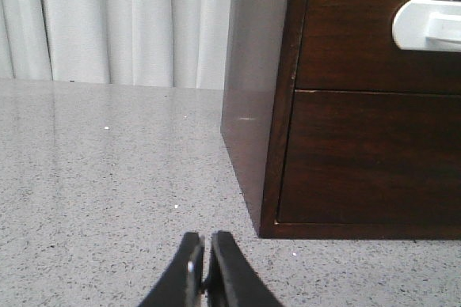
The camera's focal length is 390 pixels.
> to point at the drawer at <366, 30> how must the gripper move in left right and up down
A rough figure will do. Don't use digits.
Ten centimetres to the right, six centimetres up.
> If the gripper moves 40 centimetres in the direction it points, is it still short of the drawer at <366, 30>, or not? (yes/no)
No.
